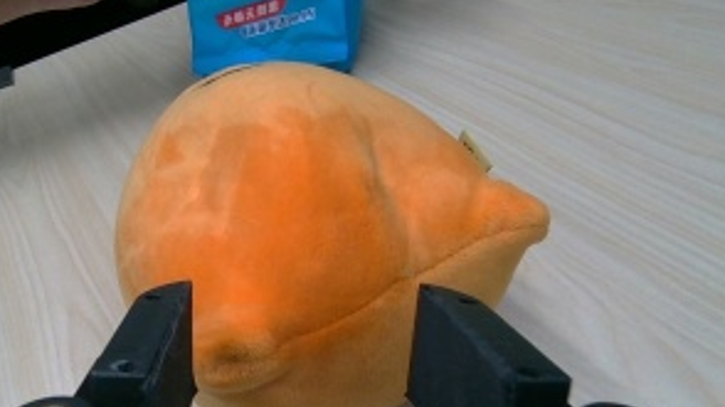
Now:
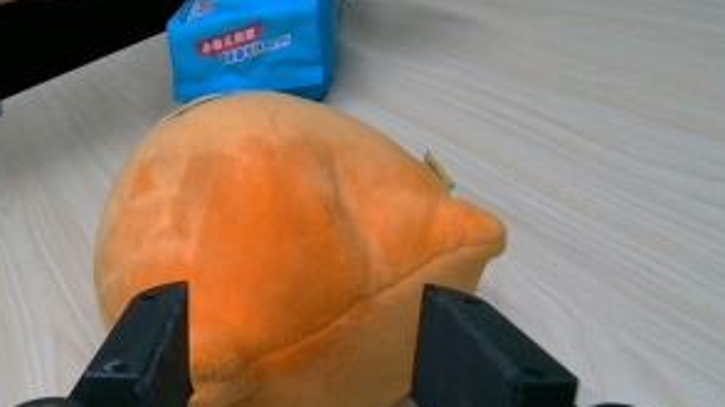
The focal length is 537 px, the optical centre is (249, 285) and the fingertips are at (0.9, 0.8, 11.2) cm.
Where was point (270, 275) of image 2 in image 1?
[306, 253]
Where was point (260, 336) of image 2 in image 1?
[293, 316]
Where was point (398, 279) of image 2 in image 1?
[436, 262]
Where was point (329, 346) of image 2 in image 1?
[363, 329]
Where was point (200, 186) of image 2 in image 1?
[233, 158]
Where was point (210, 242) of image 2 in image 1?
[243, 217]
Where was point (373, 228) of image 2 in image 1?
[412, 207]
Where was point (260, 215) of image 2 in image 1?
[296, 190]
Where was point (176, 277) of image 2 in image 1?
[202, 256]
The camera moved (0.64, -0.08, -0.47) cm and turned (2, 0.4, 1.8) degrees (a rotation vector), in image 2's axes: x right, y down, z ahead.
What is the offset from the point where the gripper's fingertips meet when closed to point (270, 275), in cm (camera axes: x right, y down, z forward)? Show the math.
Match in image 1: (306, 253)
Lens distortion: small
Without the rotation = (306, 253) rotated by (-2, -0.4, -1.8) degrees = (301, 270)
Shift in x = 301 - 270 = 31 px
Pixels from centre = 301 - 249 = 52 px
Depth = (focal length · move right - pixels from centre · move ahead) / shift = (537 · 0.64 - 52 · (-0.47)) / 31 = (343.68 - (-24.44)) / 31 = 368.12 / 31 = 11.9 cm
Right of the camera = (x - centre x) · depth / focal length = (270 - 249) · 11.9 / 537 = 0.5 cm
Down from the camera = (y - centre y) · depth / focal length = (275 - 285) · 11.9 / 537 = -0.2 cm
Offset = (right, down, depth) - fingertips = (0.5, -0.2, 11.9) - (0.9, 0.8, 11.2) = (-0.4, -1.0, 0.7) cm
Between the fingers? maybe
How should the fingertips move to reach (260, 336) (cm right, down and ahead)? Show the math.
Match in image 1: (293, 316)
Lens distortion: small
Without the rotation = (293, 316) rotated by (-2, -0.4, -1.8) degrees = (291, 333)
Shift in x = 291 - 260 = 31 px
Pixels from centre = 291 - 249 = 42 px
Depth = (focal length · move right - pixels from centre · move ahead) / shift = (537 · 0.64 - 42 · (-0.47)) / 31 = (343.68 - (-19.74)) / 31 = 363.42 / 31 = 11.7 cm
Right of the camera = (x - centre x) · depth / focal length = (260 - 249) · 11.7 / 537 = 0.2 cm
Down from the camera = (y - centre y) · depth / focal length = (336 - 285) · 11.7 / 537 = 1.1 cm
Offset = (right, down, depth) - fingertips = (0.2, 1.1, 11.7) - (0.9, 0.8, 11.2) = (-0.7, 0.3, 0.5) cm
Between the fingers? yes
